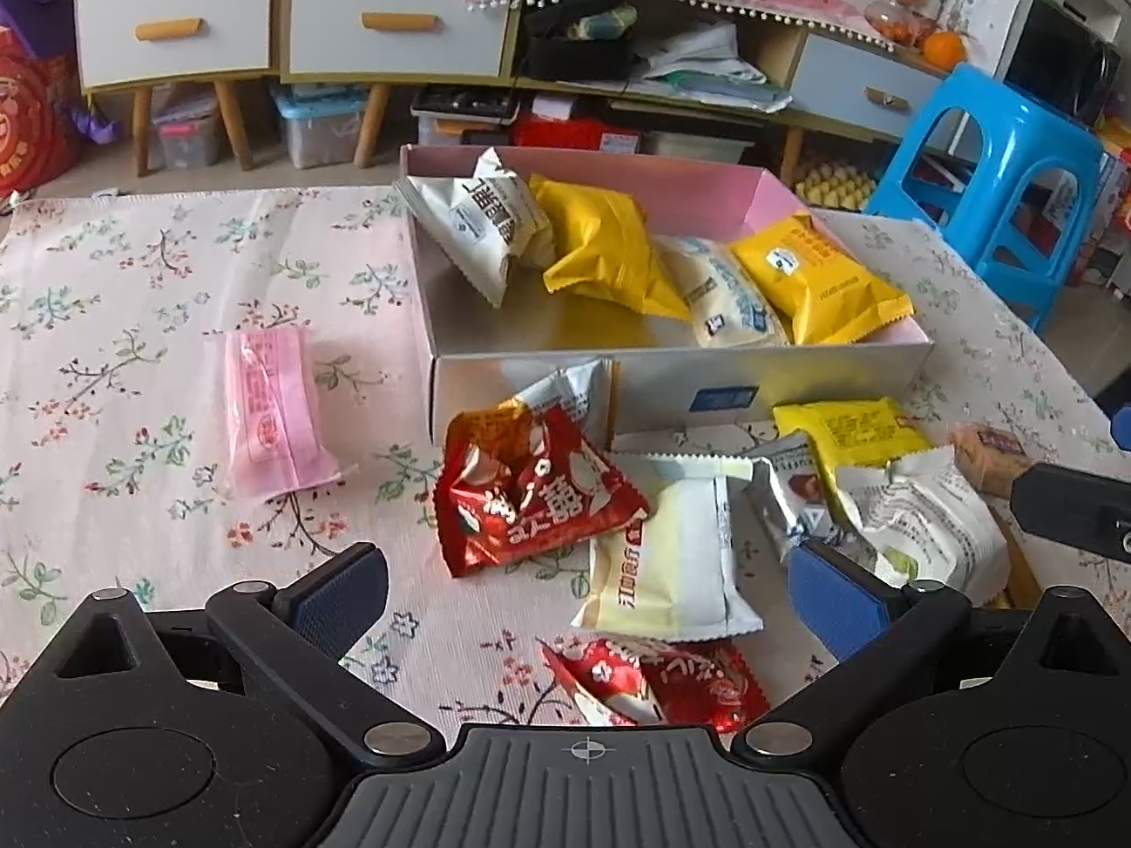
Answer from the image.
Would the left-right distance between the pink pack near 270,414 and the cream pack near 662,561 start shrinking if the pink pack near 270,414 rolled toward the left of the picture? no
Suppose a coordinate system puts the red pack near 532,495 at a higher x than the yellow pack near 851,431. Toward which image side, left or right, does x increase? left
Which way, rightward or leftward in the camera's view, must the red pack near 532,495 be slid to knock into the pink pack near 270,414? leftward
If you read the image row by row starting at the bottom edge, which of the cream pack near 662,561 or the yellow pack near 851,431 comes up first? the cream pack
